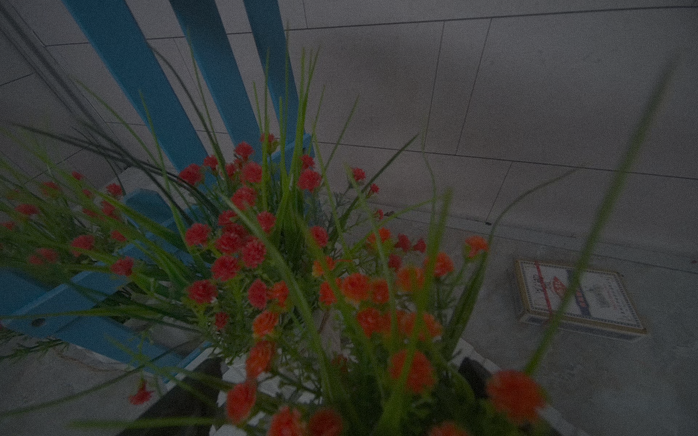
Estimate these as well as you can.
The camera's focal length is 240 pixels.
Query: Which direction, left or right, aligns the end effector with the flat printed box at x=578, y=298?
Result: right
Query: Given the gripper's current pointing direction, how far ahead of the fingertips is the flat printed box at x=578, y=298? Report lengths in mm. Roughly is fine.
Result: 113
